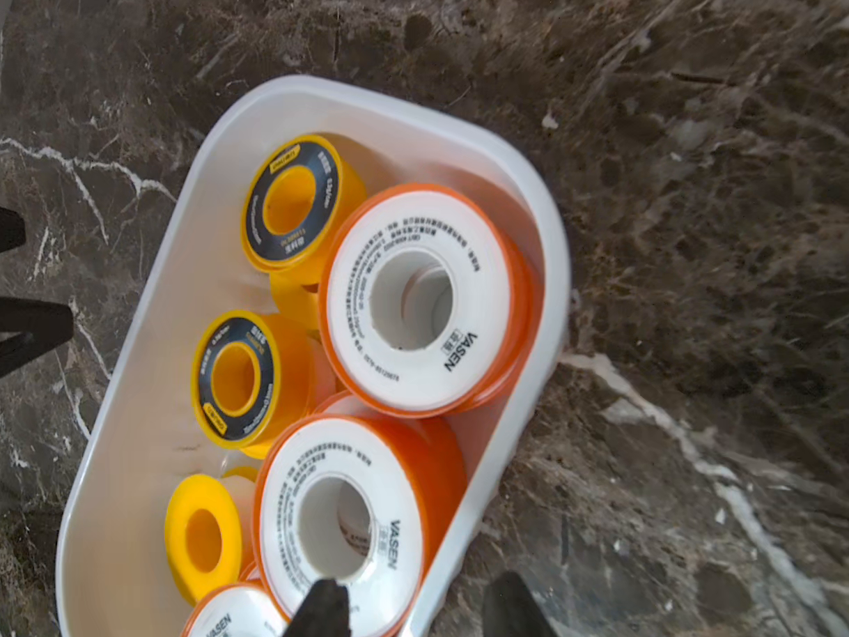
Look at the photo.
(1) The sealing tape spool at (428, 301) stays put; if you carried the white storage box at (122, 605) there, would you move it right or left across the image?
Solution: Right
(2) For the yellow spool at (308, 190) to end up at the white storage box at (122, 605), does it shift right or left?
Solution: Left
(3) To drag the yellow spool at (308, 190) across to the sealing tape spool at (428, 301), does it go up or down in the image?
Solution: Down
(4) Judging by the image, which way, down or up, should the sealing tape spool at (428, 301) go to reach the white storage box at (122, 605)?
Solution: Down
